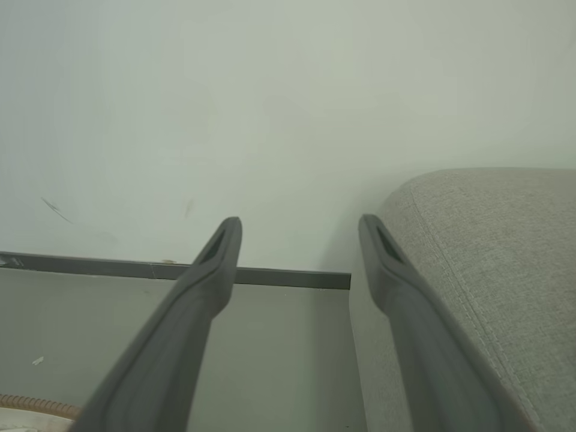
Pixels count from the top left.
### So is point 39,267 further from the camera than 380 millimeters, would you say? (yes/no)
yes

### Which object, the seat at pixel 501,240 or point 158,168, has more distance to the camera?
point 158,168

### Is it point 62,285 or point 341,354 that's farther from the camera?
point 62,285

